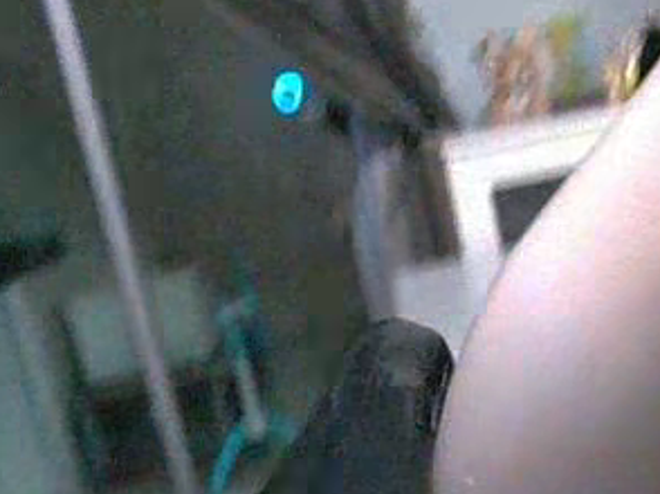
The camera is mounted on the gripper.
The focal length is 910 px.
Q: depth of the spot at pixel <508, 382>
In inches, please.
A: 2.4
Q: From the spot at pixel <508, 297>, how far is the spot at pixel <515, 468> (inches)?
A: 0.5
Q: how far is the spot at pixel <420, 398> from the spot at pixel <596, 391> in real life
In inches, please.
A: 0.7
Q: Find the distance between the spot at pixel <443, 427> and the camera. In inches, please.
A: 2.6
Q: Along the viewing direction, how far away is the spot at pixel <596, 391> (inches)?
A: 2.2
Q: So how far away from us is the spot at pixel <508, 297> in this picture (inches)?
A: 2.5
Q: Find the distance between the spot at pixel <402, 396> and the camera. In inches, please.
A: 2.8
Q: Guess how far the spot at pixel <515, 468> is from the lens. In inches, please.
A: 2.3
